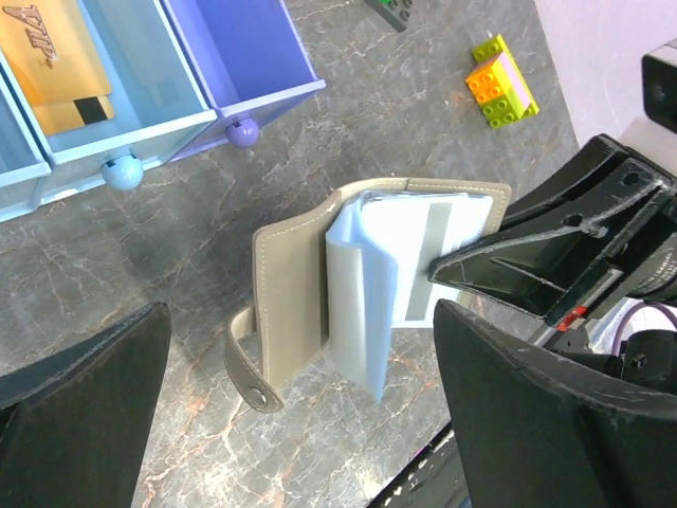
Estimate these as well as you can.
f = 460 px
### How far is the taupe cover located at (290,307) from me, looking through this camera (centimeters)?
about 20.9 cm

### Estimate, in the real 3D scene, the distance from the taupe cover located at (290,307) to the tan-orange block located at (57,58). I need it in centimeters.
about 18.0 cm

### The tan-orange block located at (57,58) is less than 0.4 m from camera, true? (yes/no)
yes

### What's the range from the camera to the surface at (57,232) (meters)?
about 0.226 m

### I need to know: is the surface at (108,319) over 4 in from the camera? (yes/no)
yes

